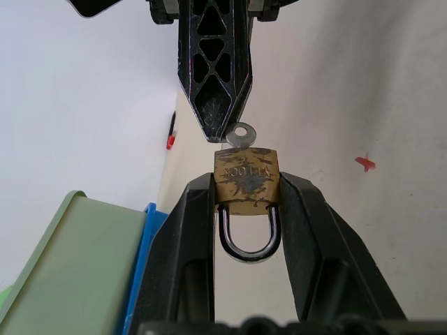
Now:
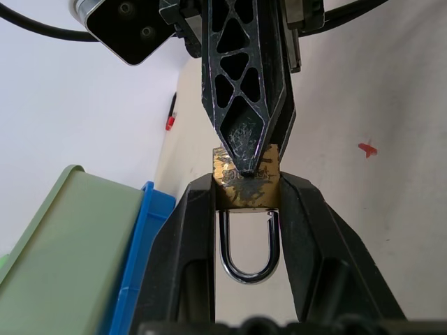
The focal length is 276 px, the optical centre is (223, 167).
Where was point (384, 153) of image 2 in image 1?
[383, 166]
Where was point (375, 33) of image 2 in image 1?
[364, 46]
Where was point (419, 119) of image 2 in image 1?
[415, 131]
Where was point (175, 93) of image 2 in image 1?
[174, 112]
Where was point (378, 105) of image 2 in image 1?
[373, 118]
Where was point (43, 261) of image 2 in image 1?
[47, 291]
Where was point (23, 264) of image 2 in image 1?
[26, 296]
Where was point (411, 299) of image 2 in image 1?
hidden
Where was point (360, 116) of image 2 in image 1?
[355, 129]
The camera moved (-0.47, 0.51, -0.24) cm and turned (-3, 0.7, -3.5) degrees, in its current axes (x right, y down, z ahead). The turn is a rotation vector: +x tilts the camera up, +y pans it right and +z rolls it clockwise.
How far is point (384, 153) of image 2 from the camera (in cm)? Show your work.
Match in image 1: (383, 166)
Lens distortion: small
With the camera's turn undone = (383, 166) rotated by (3, -0.7, 3.5) degrees = (379, 161)
Disparity in y = 161 − 153 = 8 px, too small to triangulate
Estimated depth ≈ 15.4 cm
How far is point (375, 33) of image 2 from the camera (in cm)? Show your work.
Match in image 1: (364, 46)
Lens distortion: small
With the camera's turn undone = (364, 46) rotated by (3, -0.7, 3.5) degrees = (371, 38)
Disparity in y = 38 − 33 = 5 px, too small to triangulate
Estimated depth ≈ 19.1 cm
